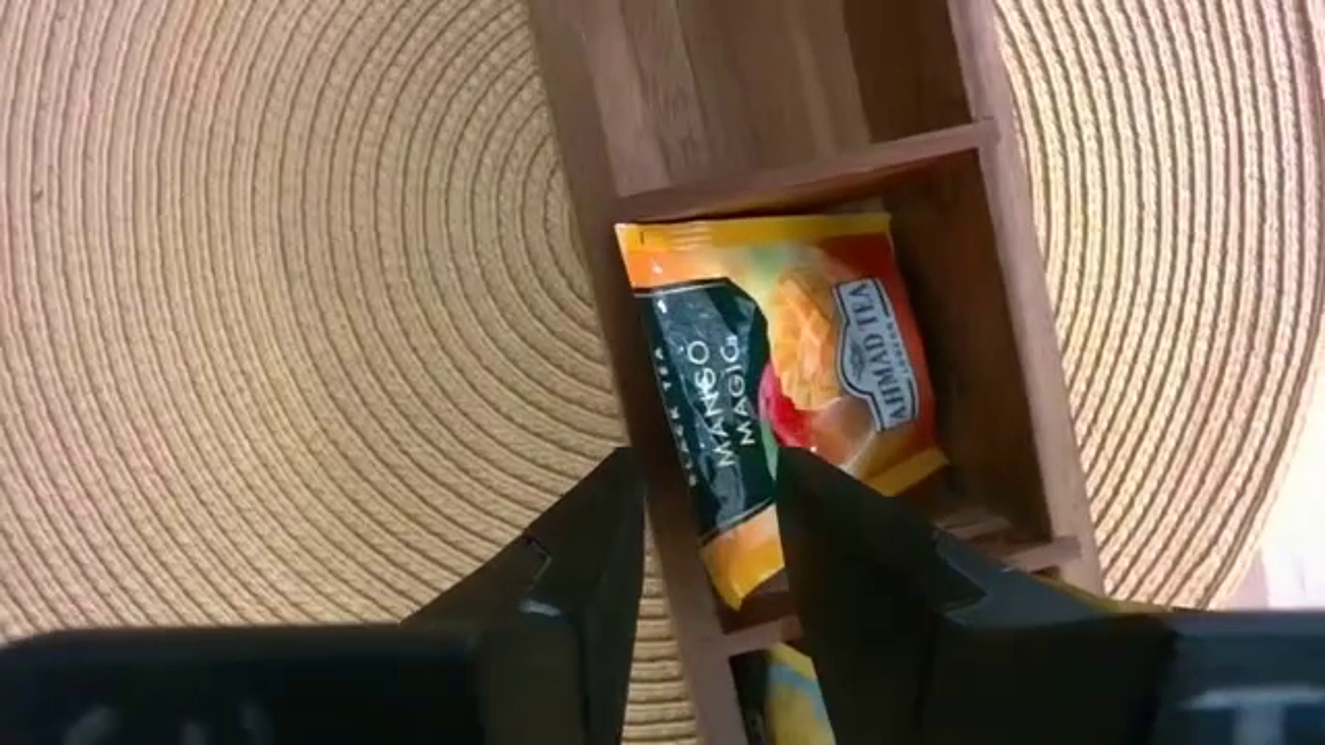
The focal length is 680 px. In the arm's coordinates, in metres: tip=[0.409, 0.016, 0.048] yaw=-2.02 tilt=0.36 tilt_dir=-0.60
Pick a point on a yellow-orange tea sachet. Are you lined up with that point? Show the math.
Yellow-orange tea sachet: at (798, 394)
Spot straight below the gripper: (718, 477)
Error right in the image ≈ 0.018 m
Error up in the image ≈ 0.014 m
Image right, in the arm's axes = (cos(yaw), sin(yaw)) = (cos(-2.02), sin(-2.02)) = (-0.434, -0.901)
Image up, in the arm's axes = (-sin(yaw), cos(yaw)) = (0.901, -0.434)
Move = error right × image right + error up × image up = 0.018 × (-0.434, -0.901) + 0.014 × (0.901, -0.434) = (0.005, -0.022) m
Goal = tip + move = (0.409, 0.016) + (0.005, -0.022) = (0.414, -0.006) m
Distance to move = √(0.005² + (-0.022)²) = 0.023 m
Lined up (within 0.02 m)? 0.023 ≥ 0.02, so no
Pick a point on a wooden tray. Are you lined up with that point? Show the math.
Wooden tray: at (723, 94)
Spot straight below the gripper: (718, 477)
Error right in the image ≈ 0.006 m
Error up in the image ≈ 0.082 m
Image right, in the arm's axes = (cos(yaw), sin(yaw)) = (cos(-2.02), sin(-2.02)) = (-0.434, -0.901)
Image up, in the arm's axes = (-sin(yaw), cos(yaw)) = (0.901, -0.434)
Move = error right × image right + error up × image up = 0.006 × (-0.434, -0.901) + 0.082 × (0.901, -0.434) = (0.071, -0.041) m
Goal = tip + move = (0.409, 0.016) + (0.071, -0.041) = (0.480, -0.025) m
Distance to move = √(0.071² + (-0.041)²) = 0.082 m
Lined up (within 0.02 m)? 0.082 ≥ 0.02, so no
